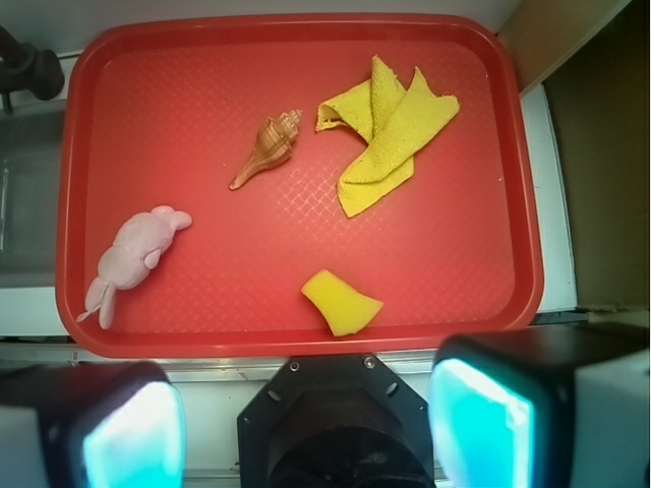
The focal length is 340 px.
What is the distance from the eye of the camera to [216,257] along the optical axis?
0.976 feet

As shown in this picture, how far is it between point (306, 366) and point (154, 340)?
13.0 centimetres

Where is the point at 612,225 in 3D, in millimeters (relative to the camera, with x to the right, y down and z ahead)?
(276, -22, 281)

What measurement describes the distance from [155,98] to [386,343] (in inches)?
12.12

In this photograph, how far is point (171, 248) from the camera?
0.296 m

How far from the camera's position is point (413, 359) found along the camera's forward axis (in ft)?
0.968

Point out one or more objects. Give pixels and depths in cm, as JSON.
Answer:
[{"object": "brown seashell", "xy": [270, 147], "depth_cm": 29.1}, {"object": "crumpled yellow cloth", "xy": [392, 133], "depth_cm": 30.3}, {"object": "red tray", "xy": [498, 286], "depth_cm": 31.1}, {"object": "pink bunny", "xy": [135, 255], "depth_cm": 26.0}, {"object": "yellow sponge", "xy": [341, 301], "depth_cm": 26.9}]

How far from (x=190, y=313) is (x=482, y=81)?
0.365m

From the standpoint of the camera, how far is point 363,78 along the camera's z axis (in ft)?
1.069

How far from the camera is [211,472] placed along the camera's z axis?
28.2cm

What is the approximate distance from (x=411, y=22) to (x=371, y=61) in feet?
0.174

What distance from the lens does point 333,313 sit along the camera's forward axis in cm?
26.9

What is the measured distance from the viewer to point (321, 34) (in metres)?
0.325

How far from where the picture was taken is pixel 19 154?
1.022 feet

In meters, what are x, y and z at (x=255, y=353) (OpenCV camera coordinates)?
(-0.043, 0.084, 0.270)
